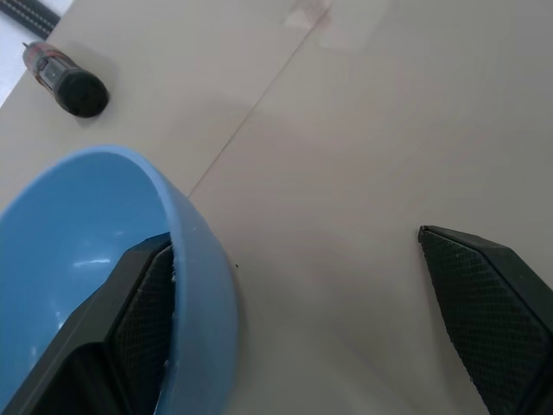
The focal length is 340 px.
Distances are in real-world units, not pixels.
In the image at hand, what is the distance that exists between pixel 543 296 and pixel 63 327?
0.286ft

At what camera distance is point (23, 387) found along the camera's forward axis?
2.05 inches

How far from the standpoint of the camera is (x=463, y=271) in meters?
0.079

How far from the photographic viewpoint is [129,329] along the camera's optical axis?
0.200 ft

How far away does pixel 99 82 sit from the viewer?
0.277 m

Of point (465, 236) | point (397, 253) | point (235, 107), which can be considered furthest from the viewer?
point (235, 107)

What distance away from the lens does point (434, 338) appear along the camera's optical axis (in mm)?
94

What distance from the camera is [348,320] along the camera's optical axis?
10.6 cm

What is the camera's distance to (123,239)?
0.495 ft

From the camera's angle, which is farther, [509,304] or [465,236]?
[465,236]

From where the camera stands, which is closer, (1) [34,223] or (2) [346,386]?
(2) [346,386]

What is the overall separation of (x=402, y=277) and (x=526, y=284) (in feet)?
0.131

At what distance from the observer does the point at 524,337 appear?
6.1cm

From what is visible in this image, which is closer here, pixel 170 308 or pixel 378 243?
pixel 170 308

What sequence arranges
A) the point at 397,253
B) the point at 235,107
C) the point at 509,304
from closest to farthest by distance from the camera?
the point at 509,304, the point at 397,253, the point at 235,107

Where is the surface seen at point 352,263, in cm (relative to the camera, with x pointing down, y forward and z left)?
(1.8, 11.3, -2.5)

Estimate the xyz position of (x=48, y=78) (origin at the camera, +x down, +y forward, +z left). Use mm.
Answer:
(-108, 278, 188)

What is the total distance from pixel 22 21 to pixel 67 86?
471 mm

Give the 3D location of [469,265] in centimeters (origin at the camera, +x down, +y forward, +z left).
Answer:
(1.3, 7.7, -4.4)

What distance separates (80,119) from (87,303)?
29.5 cm

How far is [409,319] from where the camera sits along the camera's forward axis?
0.098 meters

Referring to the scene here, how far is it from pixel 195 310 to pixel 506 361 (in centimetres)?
6.4
